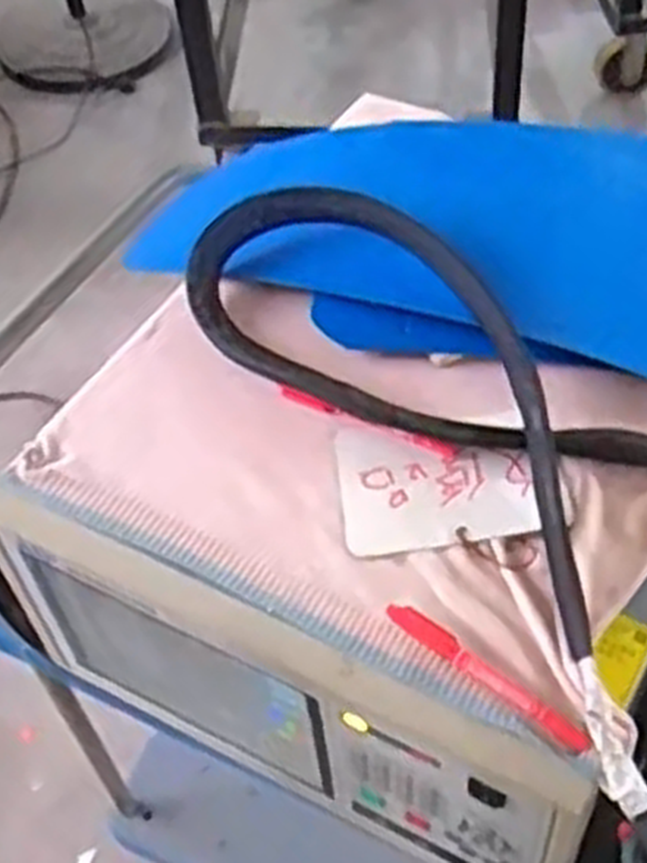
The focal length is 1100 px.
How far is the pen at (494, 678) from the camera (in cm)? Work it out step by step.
Edges: (388, 605), (589, 750)
Actual span across the line of sight ≈ 14.3 cm
Span in pixels = √((589 - 388)² + (750 - 605)²) = 248 px
Depth = focal length × actual span / span in pixels = 1100 × 14.3 / 248 = 63.4 cm
